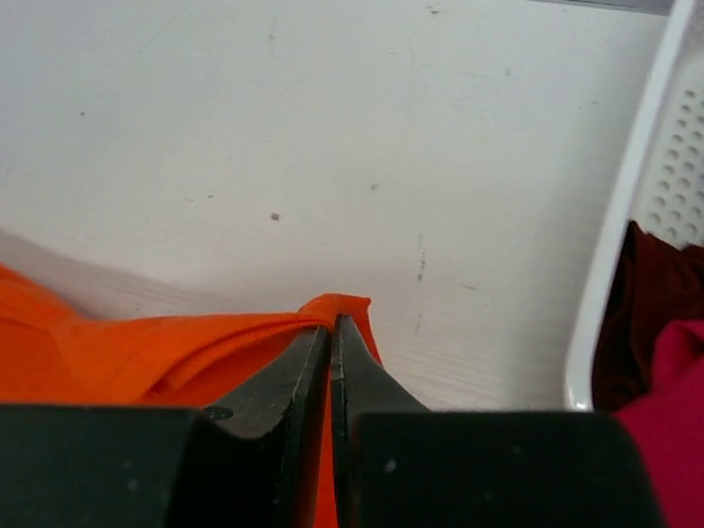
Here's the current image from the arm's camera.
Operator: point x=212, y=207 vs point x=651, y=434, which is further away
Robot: point x=212, y=207
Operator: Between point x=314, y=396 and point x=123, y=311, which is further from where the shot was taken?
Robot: point x=123, y=311
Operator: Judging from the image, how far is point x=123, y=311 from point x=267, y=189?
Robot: 0.136 meters
